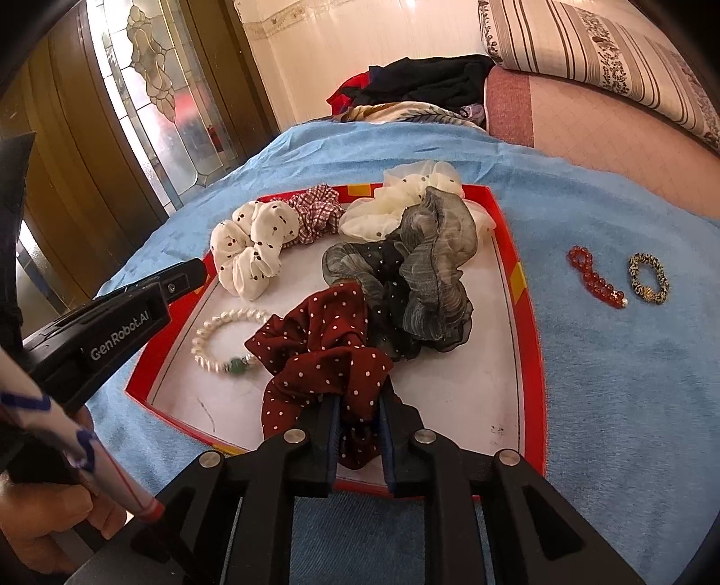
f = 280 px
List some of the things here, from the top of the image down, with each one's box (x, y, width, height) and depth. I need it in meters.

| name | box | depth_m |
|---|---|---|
| cream sheer scrunchie | [339, 161, 125, 82] | 0.218 |
| red and white tray | [126, 184, 421, 310] | 0.133 |
| red checkered scrunchie | [284, 184, 60, 64] | 0.235 |
| black sheer scrunchie | [323, 187, 154, 174] | 0.123 |
| cream sheer scrunchie | [211, 201, 88, 100] | 0.225 |
| white pearl bracelet | [191, 308, 79, 66] | 0.168 |

